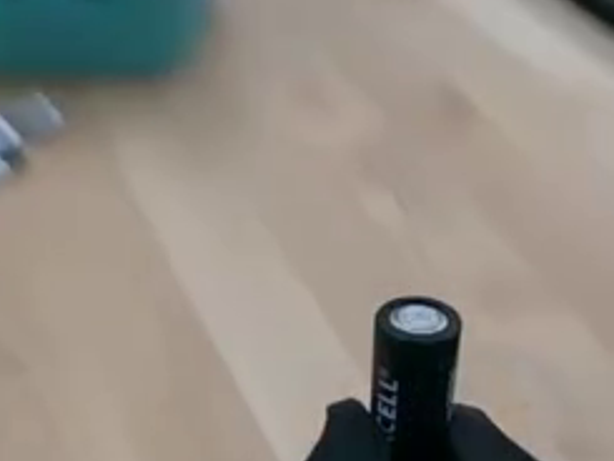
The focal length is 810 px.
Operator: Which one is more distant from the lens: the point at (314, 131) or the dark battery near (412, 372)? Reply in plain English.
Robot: That would be the point at (314, 131).
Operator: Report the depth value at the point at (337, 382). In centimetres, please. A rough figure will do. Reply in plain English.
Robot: Depth: 32 centimeters.
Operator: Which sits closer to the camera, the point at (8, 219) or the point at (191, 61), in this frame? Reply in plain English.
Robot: The point at (8, 219) is closer to the camera.
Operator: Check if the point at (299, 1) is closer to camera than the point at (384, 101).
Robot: No.
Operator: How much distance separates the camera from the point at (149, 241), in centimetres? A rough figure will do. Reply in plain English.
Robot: Maybe 39 centimeters.
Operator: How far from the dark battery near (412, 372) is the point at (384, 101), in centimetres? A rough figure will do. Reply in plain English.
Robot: I'd say 37 centimeters.
